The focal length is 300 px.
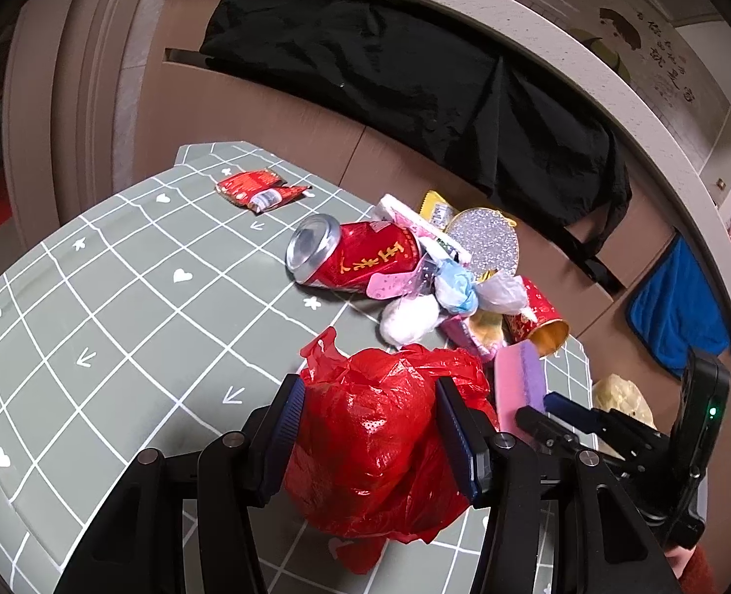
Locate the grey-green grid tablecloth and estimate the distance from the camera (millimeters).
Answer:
(121,324), 149 millimeters

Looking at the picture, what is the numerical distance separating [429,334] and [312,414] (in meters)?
0.184

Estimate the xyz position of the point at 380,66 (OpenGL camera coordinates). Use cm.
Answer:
(1.7, 26.6, -27.5)

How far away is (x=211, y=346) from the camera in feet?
0.563

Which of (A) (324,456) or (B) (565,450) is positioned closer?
(A) (324,456)

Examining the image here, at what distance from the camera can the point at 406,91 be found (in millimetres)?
284

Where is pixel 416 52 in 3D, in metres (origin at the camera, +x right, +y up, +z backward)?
(0.057, 0.275, -0.255)

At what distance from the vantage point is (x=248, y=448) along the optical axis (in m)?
0.070

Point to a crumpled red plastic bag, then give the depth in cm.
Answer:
(382, 442), 8.6 cm

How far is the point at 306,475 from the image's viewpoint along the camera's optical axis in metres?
0.097

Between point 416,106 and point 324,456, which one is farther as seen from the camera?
point 416,106

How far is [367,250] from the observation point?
236 mm

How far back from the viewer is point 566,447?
0.463ft

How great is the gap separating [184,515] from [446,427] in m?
0.132

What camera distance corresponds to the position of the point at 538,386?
218 millimetres

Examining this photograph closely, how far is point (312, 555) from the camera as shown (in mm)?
112

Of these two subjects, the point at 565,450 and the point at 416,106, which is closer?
the point at 565,450

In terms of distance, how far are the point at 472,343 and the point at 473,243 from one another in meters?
0.132

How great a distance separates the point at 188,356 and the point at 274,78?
1.234 ft
